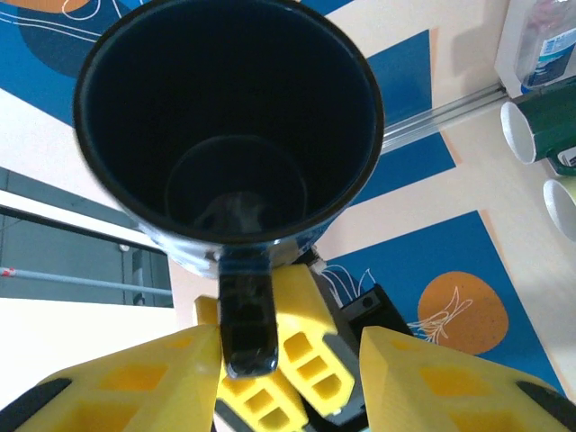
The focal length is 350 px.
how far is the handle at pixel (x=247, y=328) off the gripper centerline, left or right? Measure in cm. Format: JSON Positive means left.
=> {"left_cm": 1}
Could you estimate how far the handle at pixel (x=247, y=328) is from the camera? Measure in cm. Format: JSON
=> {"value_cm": 10}
